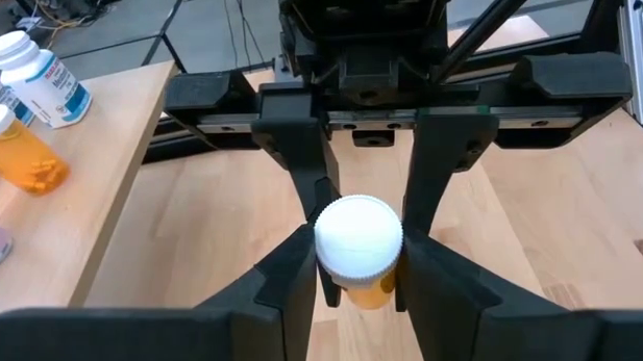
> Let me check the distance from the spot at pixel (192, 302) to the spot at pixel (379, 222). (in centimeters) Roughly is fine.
Around 32 cm.
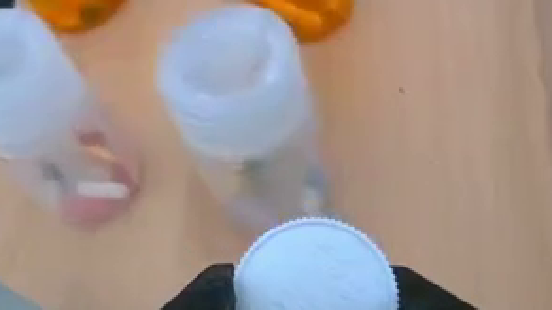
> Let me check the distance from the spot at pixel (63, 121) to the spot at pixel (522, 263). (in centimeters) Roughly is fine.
Around 12 cm.
